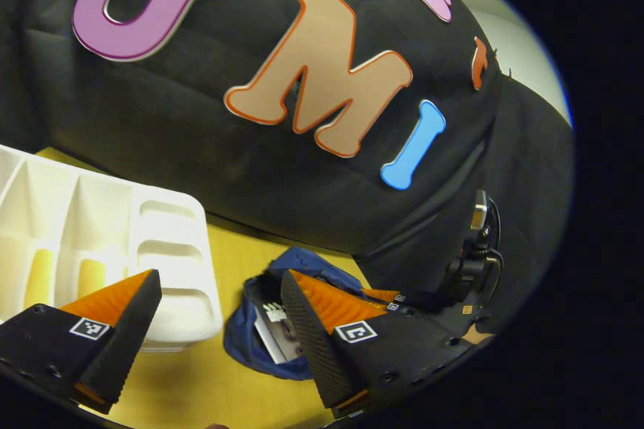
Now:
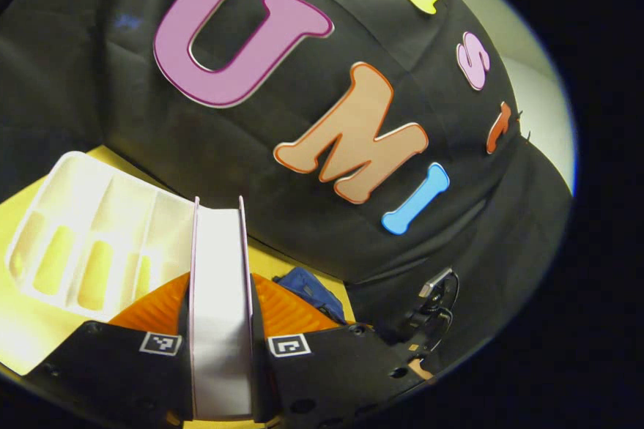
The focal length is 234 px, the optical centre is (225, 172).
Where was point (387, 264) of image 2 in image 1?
[396, 227]
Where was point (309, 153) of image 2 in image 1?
[271, 96]
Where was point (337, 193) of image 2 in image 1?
[320, 147]
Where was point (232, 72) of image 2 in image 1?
[148, 16]
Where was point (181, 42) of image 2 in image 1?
[96, 6]
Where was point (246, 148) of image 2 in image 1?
[193, 107]
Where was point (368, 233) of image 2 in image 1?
[369, 193]
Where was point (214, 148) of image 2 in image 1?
[155, 116]
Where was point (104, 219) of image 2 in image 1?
[40, 221]
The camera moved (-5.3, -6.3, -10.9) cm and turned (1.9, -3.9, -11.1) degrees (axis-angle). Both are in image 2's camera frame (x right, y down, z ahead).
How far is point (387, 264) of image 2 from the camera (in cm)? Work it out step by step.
In image 1: (396, 227)
Lens distortion: too large to triangulate
Depth by eye ≈ 75.8 cm
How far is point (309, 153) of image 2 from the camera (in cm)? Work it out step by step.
In image 1: (271, 96)
Lens distortion: too large to triangulate
Depth by eye ≈ 48.2 cm
